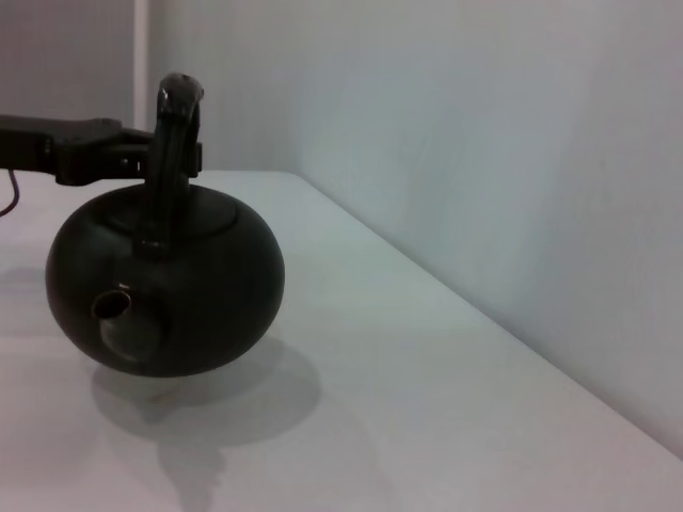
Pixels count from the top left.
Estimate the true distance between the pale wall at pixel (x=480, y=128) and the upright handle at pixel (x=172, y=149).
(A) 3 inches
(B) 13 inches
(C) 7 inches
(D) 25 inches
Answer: (B) 13 inches
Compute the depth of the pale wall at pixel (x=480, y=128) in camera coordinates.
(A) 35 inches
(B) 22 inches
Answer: (B) 22 inches
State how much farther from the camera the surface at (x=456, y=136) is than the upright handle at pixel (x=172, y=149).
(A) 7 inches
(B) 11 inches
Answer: (B) 11 inches
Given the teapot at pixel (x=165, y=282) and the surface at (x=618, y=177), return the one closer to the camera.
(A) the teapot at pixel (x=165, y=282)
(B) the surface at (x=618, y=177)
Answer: (A) the teapot at pixel (x=165, y=282)
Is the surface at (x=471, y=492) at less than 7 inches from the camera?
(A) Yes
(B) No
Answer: (B) No
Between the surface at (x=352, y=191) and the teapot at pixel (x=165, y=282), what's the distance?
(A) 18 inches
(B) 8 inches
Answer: (A) 18 inches
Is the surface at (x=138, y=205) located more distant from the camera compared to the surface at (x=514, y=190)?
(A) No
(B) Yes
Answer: (A) No
